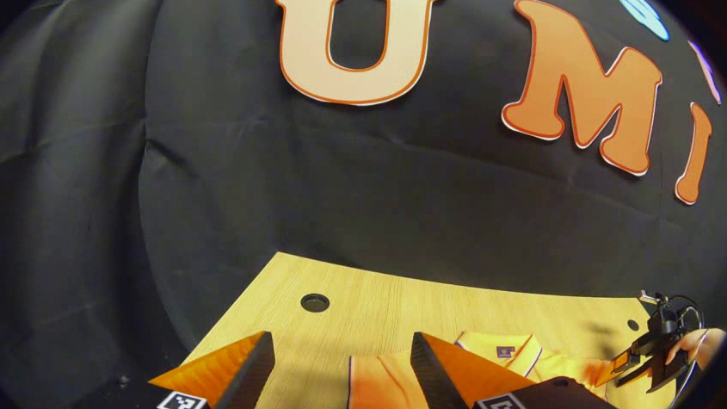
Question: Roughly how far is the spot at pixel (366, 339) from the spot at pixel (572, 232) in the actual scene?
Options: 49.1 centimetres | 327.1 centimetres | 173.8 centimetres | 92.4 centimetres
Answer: 49.1 centimetres

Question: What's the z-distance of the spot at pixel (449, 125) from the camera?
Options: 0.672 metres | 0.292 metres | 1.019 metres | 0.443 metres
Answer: 0.443 metres

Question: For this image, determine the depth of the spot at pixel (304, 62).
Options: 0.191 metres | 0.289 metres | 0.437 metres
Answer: 0.437 metres

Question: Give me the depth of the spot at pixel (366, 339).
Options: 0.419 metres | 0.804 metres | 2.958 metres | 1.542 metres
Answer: 0.419 metres

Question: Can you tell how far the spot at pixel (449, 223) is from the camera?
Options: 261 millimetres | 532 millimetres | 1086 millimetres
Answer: 532 millimetres

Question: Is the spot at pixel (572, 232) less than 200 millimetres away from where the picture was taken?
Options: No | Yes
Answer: No

